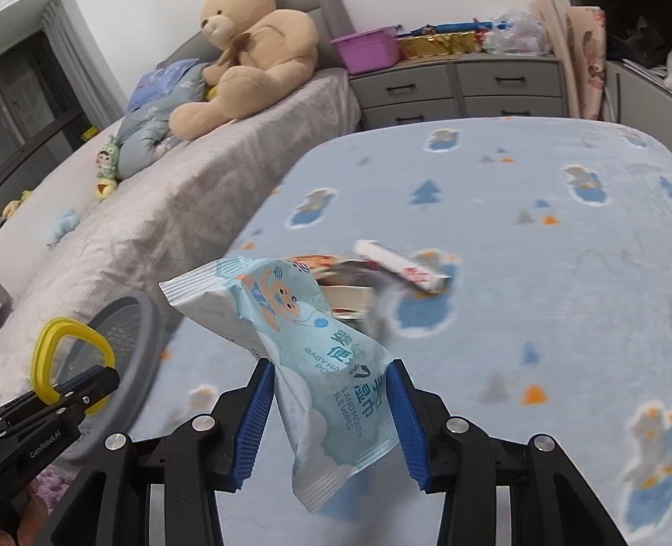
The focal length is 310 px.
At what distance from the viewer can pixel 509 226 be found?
251 mm

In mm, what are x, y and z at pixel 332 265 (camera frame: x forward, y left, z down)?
(224, 3, -5)

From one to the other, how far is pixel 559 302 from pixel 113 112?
104.13 inches

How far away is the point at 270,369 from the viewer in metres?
0.105

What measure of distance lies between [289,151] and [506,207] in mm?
766

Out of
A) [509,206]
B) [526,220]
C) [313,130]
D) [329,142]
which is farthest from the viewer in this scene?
[313,130]

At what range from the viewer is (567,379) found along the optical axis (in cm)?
14.3

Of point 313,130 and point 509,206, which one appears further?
point 313,130

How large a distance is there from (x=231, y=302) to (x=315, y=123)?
104.2 centimetres

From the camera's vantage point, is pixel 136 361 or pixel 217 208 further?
pixel 217 208

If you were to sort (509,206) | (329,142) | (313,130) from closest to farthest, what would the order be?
(509,206) < (329,142) < (313,130)

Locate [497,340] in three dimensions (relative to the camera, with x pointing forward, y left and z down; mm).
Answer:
(184, -111, 45)

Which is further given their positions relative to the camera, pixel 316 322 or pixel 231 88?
pixel 231 88

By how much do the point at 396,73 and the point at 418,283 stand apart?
1.220m

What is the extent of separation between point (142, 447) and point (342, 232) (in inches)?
11.42

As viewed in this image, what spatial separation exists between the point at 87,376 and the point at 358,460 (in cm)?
20.0

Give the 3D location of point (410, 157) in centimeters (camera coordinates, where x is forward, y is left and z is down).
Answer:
(40.6, -10.7, -16.5)

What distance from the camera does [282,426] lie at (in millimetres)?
194

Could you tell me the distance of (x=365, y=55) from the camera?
106.4 cm

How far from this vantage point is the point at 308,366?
104 mm

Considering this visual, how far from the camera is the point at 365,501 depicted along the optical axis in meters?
0.140

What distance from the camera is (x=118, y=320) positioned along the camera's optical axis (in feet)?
1.313

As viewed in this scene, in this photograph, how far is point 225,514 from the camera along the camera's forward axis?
0.500ft
